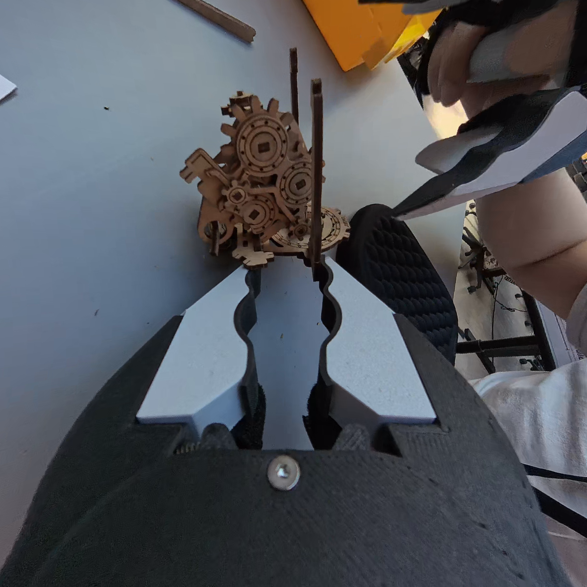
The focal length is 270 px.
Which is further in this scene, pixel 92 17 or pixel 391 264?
pixel 391 264

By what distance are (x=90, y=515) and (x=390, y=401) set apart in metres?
0.062

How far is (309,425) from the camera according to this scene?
0.547 feet

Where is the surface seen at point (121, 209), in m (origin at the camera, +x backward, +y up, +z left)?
(-0.123, 0.039, 0.079)

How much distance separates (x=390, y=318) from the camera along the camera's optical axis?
0.093 meters

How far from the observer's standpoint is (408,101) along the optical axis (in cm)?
42.6

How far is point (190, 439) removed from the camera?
0.214 ft

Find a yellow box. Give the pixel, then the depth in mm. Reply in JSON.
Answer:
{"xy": [346, 14], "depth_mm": 258}

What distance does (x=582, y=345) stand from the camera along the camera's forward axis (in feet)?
0.982

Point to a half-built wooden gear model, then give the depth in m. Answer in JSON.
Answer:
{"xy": [255, 185], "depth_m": 0.113}

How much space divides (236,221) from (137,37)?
0.128 m

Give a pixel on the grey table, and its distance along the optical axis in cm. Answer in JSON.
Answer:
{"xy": [74, 206], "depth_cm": 11.1}

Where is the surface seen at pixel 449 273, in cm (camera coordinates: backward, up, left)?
(-36.9, 2.9, -21.3)

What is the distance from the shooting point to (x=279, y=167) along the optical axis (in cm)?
10.8

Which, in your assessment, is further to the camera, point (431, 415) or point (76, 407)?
point (76, 407)

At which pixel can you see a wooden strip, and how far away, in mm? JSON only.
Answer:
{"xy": [193, 0], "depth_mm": 169}

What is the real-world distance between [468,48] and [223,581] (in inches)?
9.72

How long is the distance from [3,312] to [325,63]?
1.106 ft

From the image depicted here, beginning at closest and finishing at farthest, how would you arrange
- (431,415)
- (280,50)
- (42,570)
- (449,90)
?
(42,570) → (431,415) → (449,90) → (280,50)

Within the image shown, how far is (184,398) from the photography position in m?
0.068

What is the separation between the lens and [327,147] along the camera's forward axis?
24.5 cm
